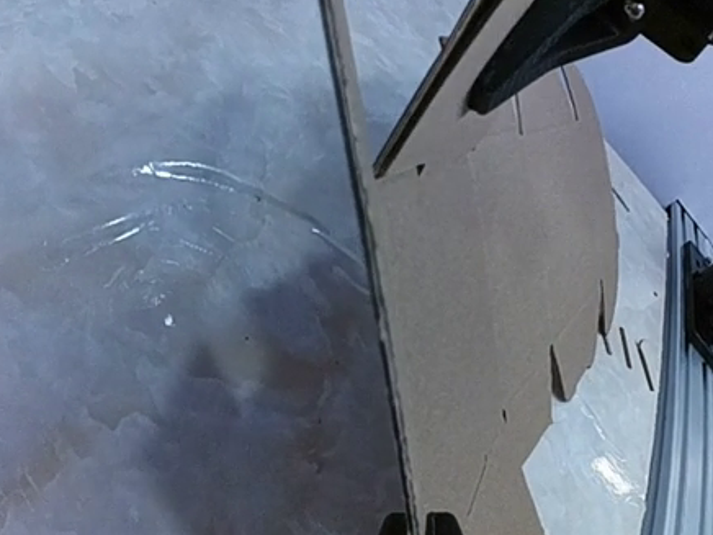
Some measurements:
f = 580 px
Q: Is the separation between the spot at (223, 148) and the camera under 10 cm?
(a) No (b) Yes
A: (a)
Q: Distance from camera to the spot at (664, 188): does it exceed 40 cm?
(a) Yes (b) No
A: (a)
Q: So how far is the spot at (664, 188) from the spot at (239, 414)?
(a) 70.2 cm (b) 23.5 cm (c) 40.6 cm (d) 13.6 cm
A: (a)
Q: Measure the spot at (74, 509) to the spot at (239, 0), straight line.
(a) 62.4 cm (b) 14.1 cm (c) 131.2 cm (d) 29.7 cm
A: (d)
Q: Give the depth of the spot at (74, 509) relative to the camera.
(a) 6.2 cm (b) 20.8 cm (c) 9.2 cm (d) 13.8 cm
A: (d)
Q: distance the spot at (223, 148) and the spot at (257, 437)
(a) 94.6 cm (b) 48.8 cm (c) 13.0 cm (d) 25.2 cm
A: (c)
